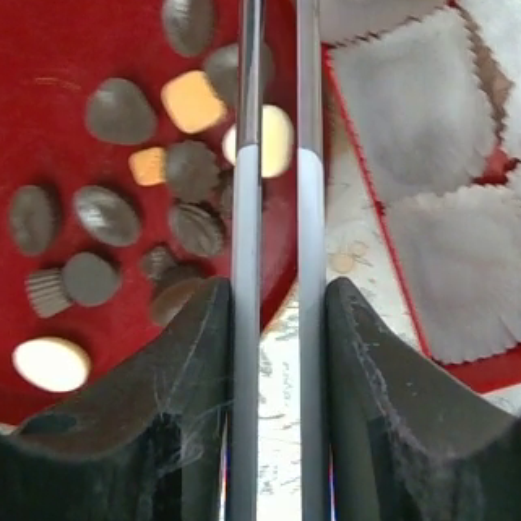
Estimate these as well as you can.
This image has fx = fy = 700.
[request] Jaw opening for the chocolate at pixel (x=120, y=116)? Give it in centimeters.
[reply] Around 3.4 centimeters across.
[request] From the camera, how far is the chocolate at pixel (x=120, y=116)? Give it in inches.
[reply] Maybe 13.6 inches.
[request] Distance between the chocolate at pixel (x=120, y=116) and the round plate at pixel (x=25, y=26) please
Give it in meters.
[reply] approx 0.077 meters
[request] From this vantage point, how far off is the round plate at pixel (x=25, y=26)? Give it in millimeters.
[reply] The depth is 366 millimeters.
